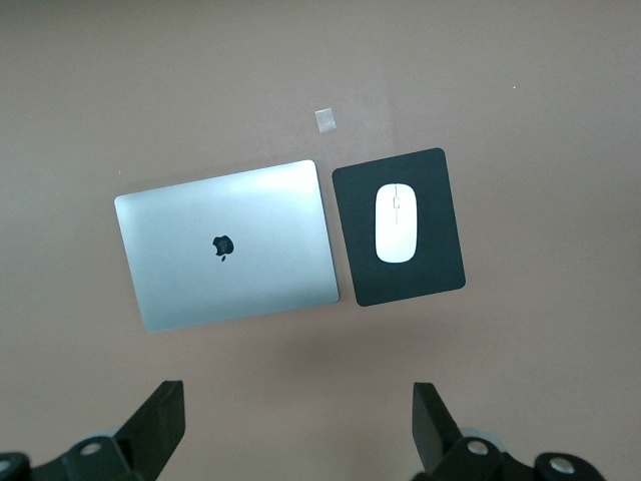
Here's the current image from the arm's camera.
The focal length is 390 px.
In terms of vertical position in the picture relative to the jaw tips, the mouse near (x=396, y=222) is further up.
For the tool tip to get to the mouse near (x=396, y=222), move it 11cm to the right, 6cm up and 40cm forward.
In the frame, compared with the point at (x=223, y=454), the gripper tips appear higher.
